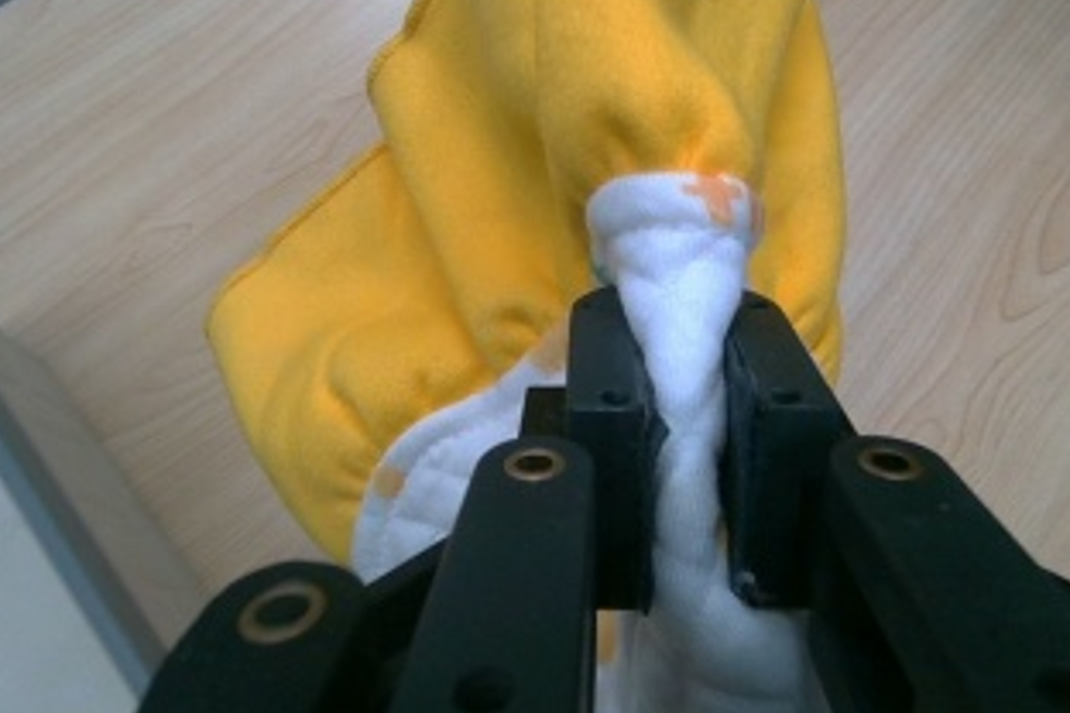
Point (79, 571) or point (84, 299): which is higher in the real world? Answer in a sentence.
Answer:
Point (79, 571) is higher.
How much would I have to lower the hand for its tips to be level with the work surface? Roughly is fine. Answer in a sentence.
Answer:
I'd estimate 0.16 m.
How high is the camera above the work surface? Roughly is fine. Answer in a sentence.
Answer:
The camera is at 0.26 m.
